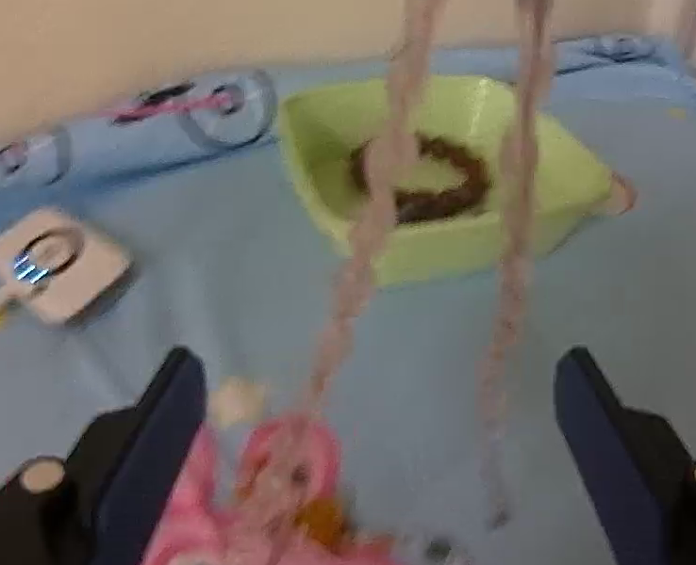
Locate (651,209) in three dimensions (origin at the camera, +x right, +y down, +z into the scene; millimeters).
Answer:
(218, -49, 377)

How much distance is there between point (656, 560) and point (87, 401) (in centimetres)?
25.0

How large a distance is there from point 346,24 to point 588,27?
30.3 centimetres

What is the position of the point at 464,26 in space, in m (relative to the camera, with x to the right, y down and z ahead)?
(0.104, -0.229, 0.480)

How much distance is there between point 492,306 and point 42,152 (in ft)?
0.964

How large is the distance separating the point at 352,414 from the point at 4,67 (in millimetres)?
311

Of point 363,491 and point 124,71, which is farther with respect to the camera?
point 124,71

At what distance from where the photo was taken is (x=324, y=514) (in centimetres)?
22.0

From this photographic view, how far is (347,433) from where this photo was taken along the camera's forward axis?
25.0 centimetres

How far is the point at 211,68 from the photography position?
399mm

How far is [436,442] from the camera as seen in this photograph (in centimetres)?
24.7

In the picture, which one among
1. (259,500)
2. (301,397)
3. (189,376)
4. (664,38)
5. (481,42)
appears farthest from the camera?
(664,38)

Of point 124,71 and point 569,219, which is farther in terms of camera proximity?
point 124,71

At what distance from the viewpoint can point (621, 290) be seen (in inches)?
12.51

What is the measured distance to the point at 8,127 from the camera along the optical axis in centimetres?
34.6

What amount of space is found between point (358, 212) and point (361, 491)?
180 millimetres

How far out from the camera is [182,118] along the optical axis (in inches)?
14.64

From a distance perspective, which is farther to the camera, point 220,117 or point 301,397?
point 220,117

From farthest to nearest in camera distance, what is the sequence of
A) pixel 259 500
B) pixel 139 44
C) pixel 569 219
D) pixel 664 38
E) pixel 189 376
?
pixel 664 38, pixel 139 44, pixel 569 219, pixel 259 500, pixel 189 376

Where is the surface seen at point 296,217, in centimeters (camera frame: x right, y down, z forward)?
(-3.2, -4.0, 35.5)

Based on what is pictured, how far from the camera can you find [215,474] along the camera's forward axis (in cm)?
23.2

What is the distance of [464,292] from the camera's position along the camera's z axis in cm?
31.6

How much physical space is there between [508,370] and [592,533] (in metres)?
0.093
